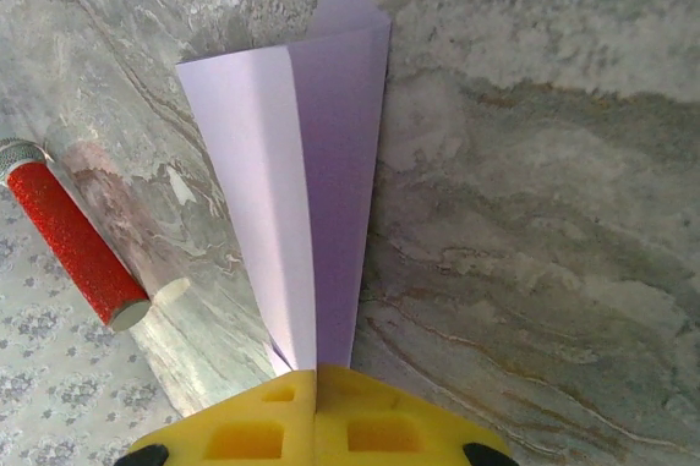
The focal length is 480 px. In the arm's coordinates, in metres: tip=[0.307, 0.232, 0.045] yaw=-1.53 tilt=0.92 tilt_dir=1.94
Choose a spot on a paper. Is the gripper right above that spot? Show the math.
Paper: at (288, 113)
Spot straight below the gripper: (418, 312)
Offset right in the image ≈ -0.030 m
Offset up in the image ≈ 0.041 m
Image right, in the arm's axes = (cos(yaw), sin(yaw)) = (cos(-1.53), sin(-1.53)) = (0.041, -0.999)
Image up, in the arm's axes = (-sin(yaw), cos(yaw)) = (0.999, 0.041)
Move = offset right · image right + offset up · image up = -0.030 · (0.041, -0.999) + 0.041 · (0.999, 0.041) = (0.040, 0.032) m
New position = tip + move = (0.307, 0.232) + (0.040, 0.032) = (0.347, 0.264) m
Length of the move = √(0.040² + 0.032²) = 0.051 m
Lined up (within 0.02 m)? 0.051 ≥ 0.02, so no
